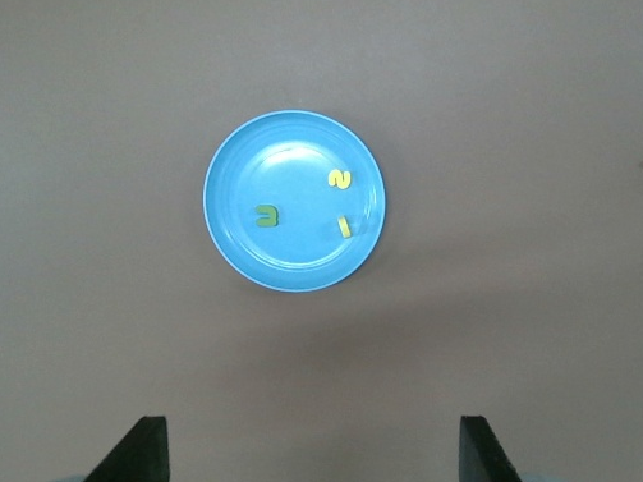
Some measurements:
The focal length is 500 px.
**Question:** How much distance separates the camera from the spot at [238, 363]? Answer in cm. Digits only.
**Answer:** 59.8

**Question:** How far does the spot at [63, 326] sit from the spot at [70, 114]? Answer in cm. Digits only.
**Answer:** 25.0

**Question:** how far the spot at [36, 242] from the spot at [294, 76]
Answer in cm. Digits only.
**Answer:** 35.6

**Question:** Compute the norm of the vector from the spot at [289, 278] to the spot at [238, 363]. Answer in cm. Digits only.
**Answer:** 12.9

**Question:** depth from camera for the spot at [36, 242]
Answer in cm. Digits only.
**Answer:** 59.1

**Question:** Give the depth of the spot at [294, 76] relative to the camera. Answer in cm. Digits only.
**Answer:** 53.8

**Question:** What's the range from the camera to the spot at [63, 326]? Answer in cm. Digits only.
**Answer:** 60.7

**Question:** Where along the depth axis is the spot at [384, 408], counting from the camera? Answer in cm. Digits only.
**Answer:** 59.5

